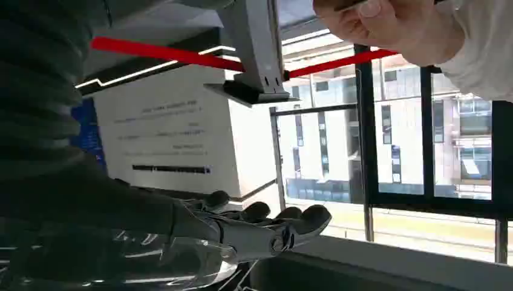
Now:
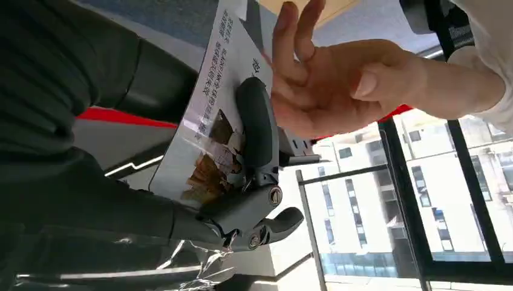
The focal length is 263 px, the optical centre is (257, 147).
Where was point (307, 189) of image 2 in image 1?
[279, 120]
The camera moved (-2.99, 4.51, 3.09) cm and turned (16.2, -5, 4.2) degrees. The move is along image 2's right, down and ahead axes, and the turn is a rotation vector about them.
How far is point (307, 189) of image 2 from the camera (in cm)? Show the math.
Same point in image 1: (279, 120)
Lens distortion: small
Without the rotation = (279, 120) rotated by (-16.2, 5, -4.2) degrees = (304, 193)
Disparity in y = 193 - 189 = 4 px, too small to triangulate
Depth by eye: about 371.2 cm
